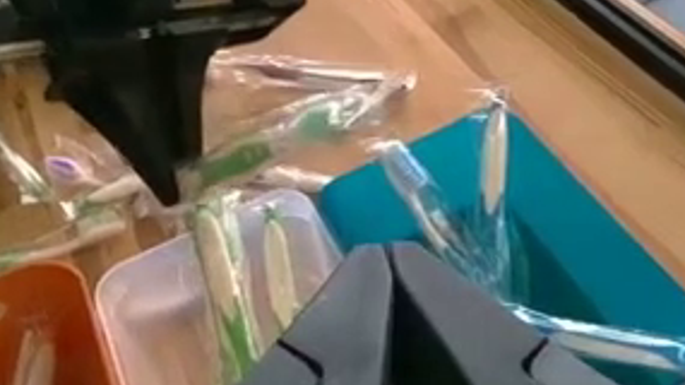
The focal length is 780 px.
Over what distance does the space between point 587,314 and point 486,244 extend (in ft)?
0.221

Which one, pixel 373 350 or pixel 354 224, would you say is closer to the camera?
pixel 373 350

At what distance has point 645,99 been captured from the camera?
1.709 feet

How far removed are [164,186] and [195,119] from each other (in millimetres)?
34

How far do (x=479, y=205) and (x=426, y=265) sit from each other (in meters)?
0.339

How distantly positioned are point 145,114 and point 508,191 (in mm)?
209

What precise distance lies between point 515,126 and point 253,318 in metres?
0.178

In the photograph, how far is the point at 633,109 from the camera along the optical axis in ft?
1.696

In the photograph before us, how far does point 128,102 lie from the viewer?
13.27 inches

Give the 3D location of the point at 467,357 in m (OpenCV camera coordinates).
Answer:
(0.011, 0.015, 0.073)

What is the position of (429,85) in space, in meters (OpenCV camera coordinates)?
(0.063, -0.078, 0.564)

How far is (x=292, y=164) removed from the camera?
0.535 metres

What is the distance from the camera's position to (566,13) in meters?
0.588

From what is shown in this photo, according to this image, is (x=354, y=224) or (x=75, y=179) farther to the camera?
(x=75, y=179)

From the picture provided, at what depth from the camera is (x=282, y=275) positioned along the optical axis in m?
0.416

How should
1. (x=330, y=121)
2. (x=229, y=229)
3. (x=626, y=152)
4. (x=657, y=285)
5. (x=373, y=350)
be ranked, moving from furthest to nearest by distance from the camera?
(x=330, y=121), (x=626, y=152), (x=229, y=229), (x=657, y=285), (x=373, y=350)

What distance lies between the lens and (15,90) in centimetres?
63.8

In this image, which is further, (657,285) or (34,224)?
(34,224)

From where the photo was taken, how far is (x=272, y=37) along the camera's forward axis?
2.064 ft

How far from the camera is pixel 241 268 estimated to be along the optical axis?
0.402 meters

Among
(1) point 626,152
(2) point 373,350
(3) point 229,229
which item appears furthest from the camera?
(1) point 626,152

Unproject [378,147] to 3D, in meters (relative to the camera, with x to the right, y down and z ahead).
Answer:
(0.020, -0.025, 0.430)
